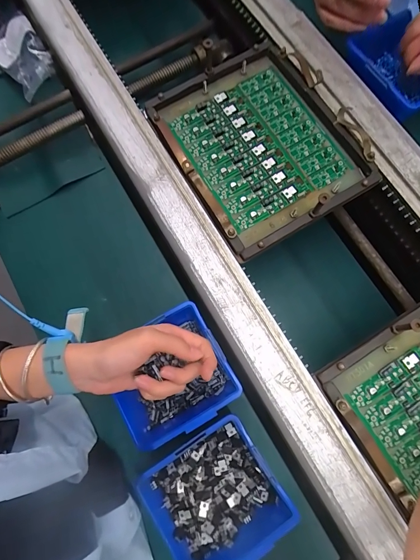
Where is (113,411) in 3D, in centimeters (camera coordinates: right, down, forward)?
(-12.1, 16.5, 39.5)

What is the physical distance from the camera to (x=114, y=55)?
54.9cm

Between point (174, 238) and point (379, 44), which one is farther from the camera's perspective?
point (379, 44)

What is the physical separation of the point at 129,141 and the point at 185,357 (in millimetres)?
249

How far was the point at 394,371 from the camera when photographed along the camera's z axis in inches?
11.76

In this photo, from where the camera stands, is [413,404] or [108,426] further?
[108,426]

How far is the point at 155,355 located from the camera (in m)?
0.29

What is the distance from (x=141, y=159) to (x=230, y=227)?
0.13 metres

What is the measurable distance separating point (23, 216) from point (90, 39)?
25.5 centimetres

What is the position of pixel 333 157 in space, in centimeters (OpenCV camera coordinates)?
(13.9, -13.8, 35.4)

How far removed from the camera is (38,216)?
0.47 meters

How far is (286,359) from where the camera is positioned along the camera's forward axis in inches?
11.66

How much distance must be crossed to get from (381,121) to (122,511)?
1.631 ft

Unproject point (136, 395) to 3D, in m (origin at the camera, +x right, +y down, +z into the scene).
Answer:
(-0.088, 0.139, 0.377)

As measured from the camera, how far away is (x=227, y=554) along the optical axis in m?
0.32

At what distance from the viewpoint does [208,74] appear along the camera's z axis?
36.6 centimetres

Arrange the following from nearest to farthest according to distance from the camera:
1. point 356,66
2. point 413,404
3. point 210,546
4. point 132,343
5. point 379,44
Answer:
point 132,343
point 413,404
point 210,546
point 356,66
point 379,44

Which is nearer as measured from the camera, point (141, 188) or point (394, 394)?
point (394, 394)

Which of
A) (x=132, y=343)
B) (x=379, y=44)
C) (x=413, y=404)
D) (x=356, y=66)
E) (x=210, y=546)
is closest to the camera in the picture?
(x=132, y=343)

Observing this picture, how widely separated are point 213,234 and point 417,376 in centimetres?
23.9

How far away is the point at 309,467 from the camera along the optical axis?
10.79 inches

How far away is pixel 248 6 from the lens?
1.327ft

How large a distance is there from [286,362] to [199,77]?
0.33 metres
